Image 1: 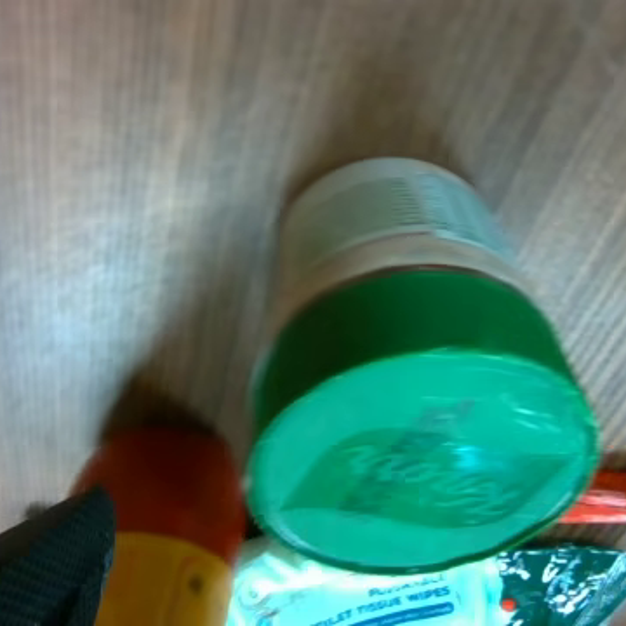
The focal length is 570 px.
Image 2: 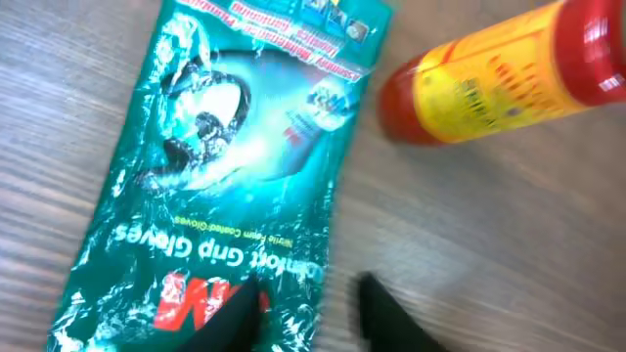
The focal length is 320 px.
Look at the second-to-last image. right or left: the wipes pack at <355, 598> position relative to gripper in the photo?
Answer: Left
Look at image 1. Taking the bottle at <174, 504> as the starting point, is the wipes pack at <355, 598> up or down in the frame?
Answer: Down
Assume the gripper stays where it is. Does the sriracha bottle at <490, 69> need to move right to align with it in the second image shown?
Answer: No
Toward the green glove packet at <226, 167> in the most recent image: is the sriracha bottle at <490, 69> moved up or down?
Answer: Down
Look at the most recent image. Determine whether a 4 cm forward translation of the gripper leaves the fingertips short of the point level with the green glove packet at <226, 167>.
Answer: Yes
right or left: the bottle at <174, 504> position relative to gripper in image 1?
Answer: Left
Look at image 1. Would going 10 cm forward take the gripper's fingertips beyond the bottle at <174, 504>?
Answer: Yes
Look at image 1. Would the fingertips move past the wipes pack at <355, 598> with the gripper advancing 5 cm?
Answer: No
